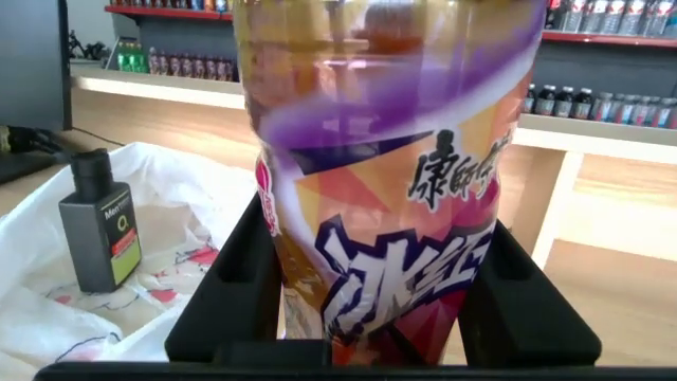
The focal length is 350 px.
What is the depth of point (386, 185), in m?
0.064
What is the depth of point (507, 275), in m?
0.085
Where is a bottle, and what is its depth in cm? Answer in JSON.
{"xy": [97, 207], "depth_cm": 31.7}
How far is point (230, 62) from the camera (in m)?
1.883
